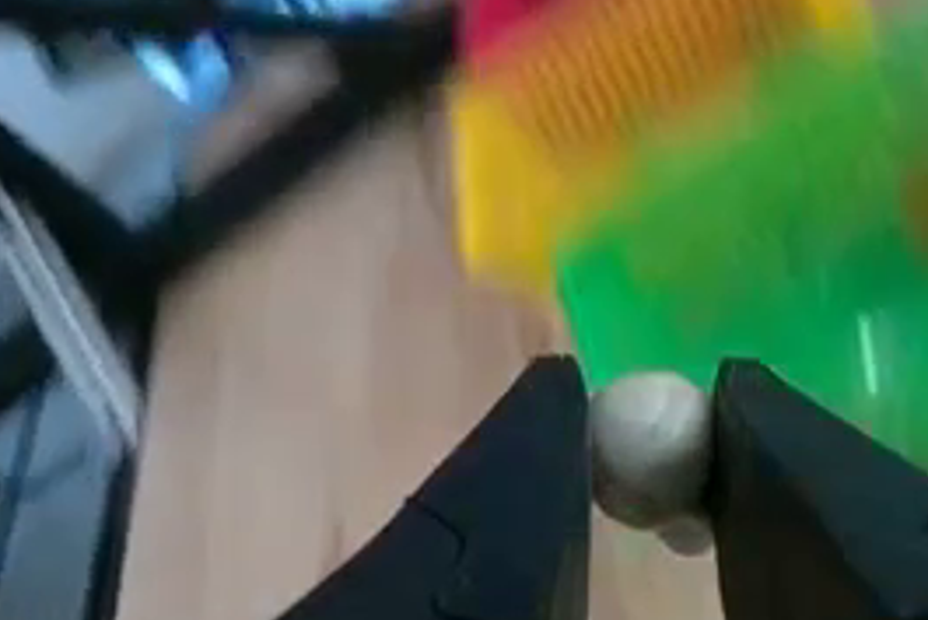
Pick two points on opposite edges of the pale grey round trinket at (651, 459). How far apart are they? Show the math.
Physical size ≈ 1.4 cm
Opposite edges: (651, 373), (651, 530)
Size in pixels = 530 - 373 = 157 px
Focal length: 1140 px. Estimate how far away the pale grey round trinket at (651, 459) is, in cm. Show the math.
Depth = focal length × physical size / size in pixels = 1140 × 1.4 / 157 = 10.2 cm
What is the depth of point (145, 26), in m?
0.557
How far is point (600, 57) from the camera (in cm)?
44.0
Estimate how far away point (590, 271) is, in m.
0.344
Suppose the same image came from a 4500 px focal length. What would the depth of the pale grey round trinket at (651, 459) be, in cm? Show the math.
Depth = focal length × physical size / size in pixels = 4500 × 1.4 / 157 = 40.1 cm
